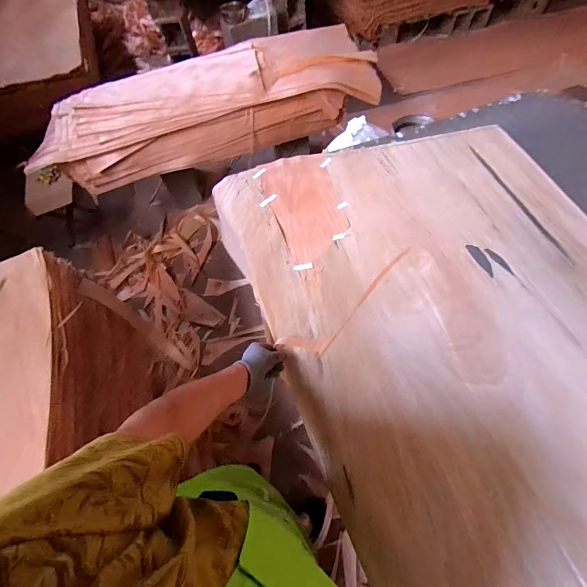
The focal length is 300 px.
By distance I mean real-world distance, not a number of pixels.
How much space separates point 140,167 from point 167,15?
1385mm

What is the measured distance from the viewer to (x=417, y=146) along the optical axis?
0.962m

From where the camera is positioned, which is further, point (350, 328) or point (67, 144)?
point (67, 144)

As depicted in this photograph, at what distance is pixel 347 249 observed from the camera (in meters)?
0.769

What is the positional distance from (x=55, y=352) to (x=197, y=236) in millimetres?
1185

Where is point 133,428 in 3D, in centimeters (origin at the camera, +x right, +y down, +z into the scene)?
(-19.3, 16.3, 36.1)

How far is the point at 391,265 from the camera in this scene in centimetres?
73.9

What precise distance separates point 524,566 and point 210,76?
1897 mm

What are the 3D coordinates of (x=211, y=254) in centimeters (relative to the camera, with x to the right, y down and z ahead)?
(-49.4, -23.8, 180.6)

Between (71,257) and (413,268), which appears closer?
(413,268)

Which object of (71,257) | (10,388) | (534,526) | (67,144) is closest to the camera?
(534,526)

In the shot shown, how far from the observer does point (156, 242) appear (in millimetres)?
1773

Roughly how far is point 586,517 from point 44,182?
2.314 m

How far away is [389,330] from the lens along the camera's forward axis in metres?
0.651

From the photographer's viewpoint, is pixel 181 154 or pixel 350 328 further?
pixel 181 154

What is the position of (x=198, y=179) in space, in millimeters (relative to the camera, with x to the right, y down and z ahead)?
(-611, -729, 1915)

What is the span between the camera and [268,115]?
150.2 centimetres

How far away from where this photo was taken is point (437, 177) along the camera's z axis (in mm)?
877

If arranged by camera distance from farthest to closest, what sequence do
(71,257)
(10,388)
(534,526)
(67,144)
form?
1. (71,257)
2. (67,144)
3. (10,388)
4. (534,526)

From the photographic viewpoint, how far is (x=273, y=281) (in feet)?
2.435

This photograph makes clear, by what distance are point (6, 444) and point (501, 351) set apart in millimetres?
1038

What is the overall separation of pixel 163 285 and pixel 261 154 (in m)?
0.922

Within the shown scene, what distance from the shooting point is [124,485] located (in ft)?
0.700
